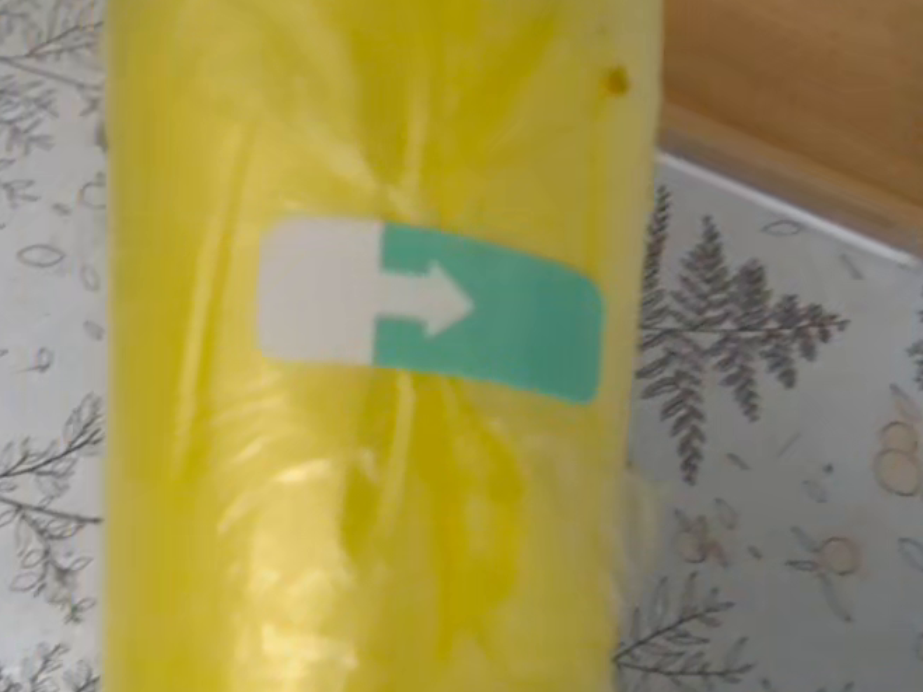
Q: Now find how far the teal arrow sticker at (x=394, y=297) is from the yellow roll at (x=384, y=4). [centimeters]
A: 2.1 centimeters.
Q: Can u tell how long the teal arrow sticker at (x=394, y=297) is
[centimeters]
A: 2.7 centimeters.
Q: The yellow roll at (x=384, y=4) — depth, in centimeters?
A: 7.0 centimeters.
